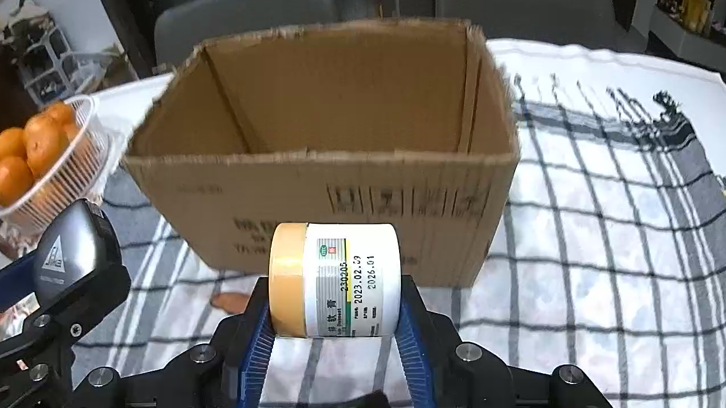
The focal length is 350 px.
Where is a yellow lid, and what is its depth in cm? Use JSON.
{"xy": [285, 270], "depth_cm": 9.9}
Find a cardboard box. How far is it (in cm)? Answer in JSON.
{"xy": [361, 120], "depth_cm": 32.1}
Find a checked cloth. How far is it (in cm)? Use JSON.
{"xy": [619, 270], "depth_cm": 23.2}
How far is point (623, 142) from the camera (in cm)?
31.9
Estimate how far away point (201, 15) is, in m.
0.551
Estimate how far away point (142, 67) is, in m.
1.512
